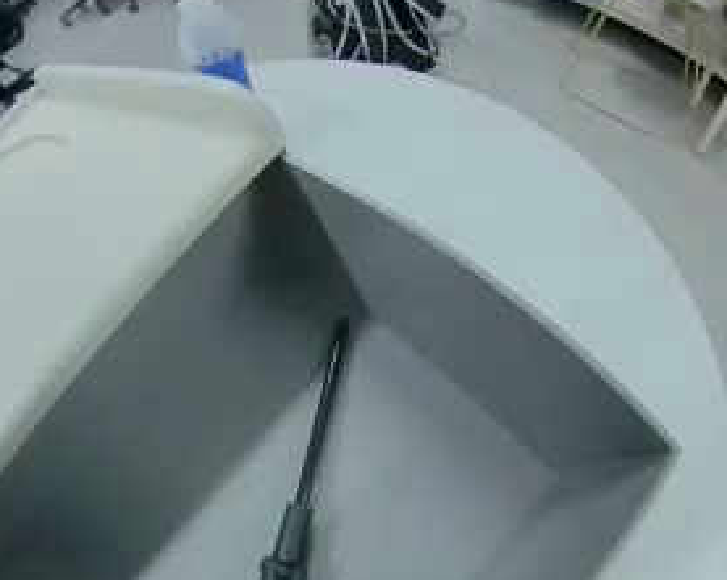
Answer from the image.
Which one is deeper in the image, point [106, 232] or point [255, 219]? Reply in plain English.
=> From the camera's viewpoint, the farther of point [255, 219] and point [106, 232] is point [255, 219].
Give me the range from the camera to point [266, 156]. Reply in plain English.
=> The range from the camera to point [266, 156] is 11 cm.
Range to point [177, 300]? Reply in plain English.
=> From where the picture was taken, point [177, 300] is about 10 cm away.
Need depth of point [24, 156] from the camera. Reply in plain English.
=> The depth at point [24, 156] is 12 cm.
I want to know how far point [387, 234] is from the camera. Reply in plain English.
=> The distance between the camera and point [387, 234] comes out to 11 cm.
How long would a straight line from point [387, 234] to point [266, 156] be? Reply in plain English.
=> The direct distance between point [387, 234] and point [266, 156] works out to 4 cm.
